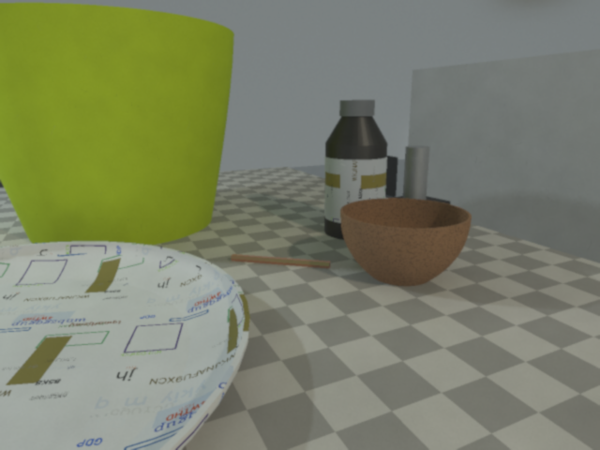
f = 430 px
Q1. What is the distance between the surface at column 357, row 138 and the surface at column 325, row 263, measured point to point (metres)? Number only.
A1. 0.11

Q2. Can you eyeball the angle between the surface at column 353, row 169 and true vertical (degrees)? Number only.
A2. 0

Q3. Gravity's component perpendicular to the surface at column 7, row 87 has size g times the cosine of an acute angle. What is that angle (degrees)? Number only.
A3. 81

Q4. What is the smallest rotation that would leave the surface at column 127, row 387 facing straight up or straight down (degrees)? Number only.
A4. 0

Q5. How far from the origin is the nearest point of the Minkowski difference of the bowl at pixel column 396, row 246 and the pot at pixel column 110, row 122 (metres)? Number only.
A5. 0.14

